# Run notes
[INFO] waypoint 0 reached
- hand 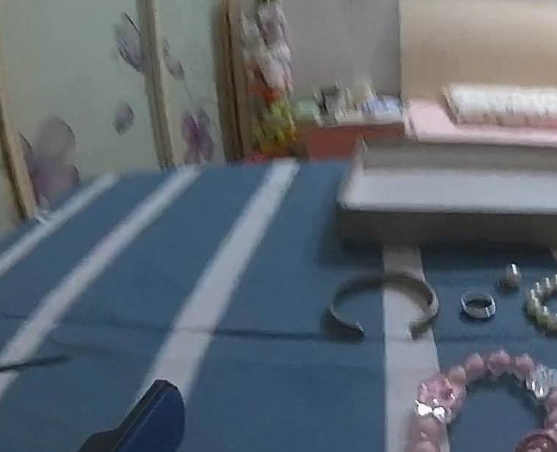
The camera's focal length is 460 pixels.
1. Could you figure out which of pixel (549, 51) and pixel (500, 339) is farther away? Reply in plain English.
That would be pixel (549, 51).
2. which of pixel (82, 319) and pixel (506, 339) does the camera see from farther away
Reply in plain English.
Pixel (82, 319).
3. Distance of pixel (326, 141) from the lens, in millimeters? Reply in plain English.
Close to 2077 millimetres.
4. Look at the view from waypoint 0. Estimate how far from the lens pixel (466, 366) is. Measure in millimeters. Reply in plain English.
Roughly 207 millimetres.
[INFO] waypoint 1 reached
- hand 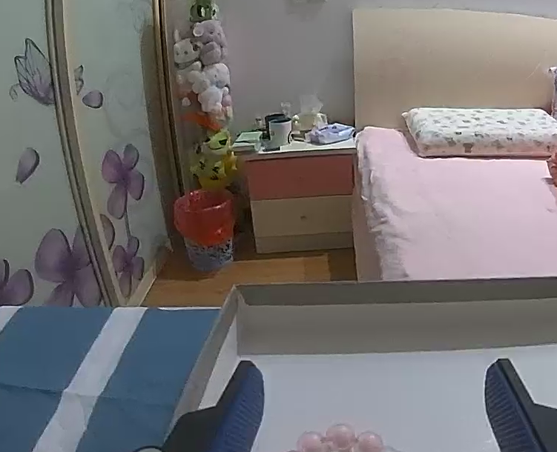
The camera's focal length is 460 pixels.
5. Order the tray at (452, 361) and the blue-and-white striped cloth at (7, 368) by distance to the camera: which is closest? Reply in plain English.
Should be the tray.
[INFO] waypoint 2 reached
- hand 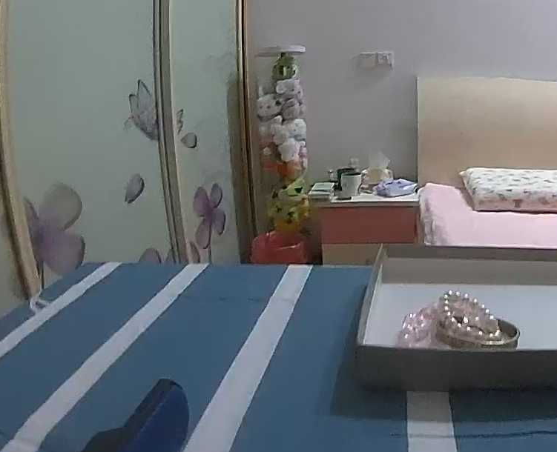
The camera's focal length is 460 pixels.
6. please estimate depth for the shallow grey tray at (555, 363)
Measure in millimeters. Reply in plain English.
Depth: 243 millimetres.
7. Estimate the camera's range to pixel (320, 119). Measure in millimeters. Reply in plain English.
Roughly 2291 millimetres from the viewpoint.
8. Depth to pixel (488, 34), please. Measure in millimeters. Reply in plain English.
Looks like 1974 millimetres.
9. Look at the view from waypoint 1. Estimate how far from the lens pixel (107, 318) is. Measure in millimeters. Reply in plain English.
Pixel (107, 318) sits about 318 millimetres away.
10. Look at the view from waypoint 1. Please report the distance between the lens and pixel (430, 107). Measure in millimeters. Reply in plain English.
Depth: 1913 millimetres.
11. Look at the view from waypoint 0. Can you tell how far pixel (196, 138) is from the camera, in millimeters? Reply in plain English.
Around 1941 millimetres.
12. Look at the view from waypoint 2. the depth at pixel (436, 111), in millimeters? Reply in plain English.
I'd estimate 2087 millimetres.
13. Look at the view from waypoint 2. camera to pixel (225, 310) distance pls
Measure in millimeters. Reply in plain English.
The depth is 430 millimetres.
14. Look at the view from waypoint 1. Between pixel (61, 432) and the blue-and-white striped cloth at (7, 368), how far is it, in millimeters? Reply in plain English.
The distance is about 91 millimetres.
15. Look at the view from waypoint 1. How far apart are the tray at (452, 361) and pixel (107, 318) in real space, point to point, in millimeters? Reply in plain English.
Roughly 241 millimetres in a straight line.
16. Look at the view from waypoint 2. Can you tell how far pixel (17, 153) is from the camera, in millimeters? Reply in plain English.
I'd say 888 millimetres.
